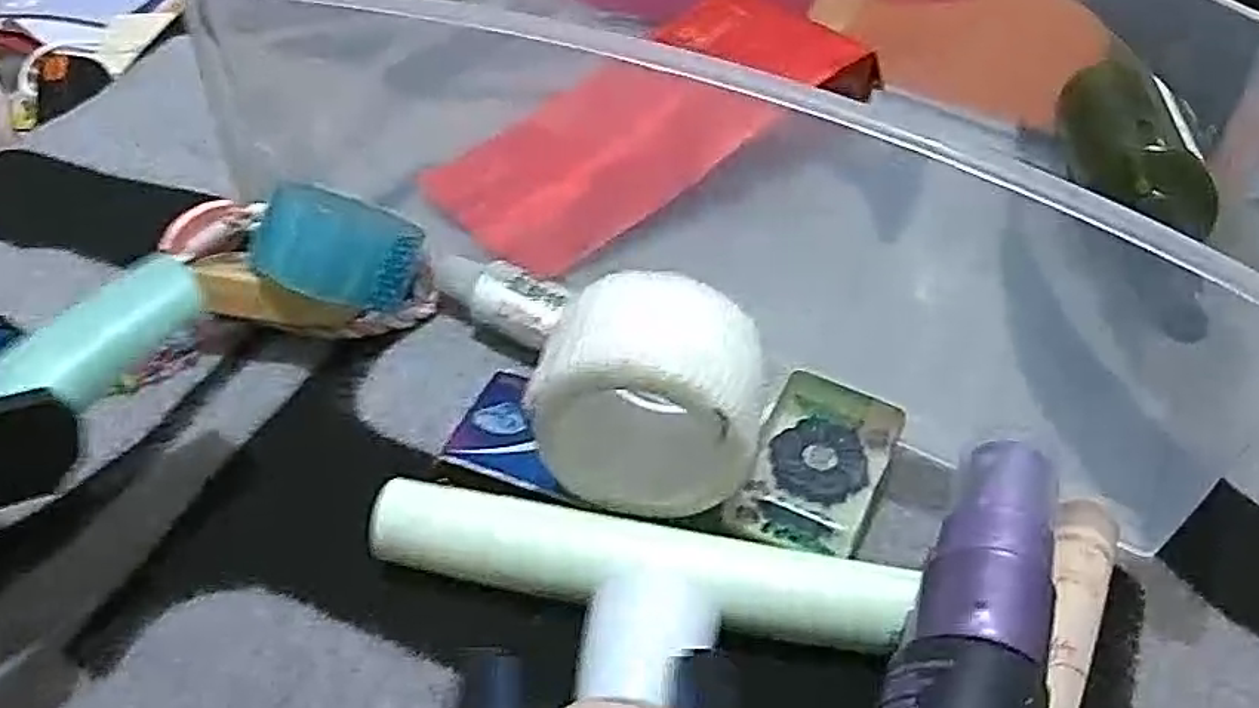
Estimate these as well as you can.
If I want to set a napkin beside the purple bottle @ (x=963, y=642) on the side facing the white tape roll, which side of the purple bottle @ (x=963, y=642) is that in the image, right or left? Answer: left
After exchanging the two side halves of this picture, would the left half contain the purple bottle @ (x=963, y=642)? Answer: yes
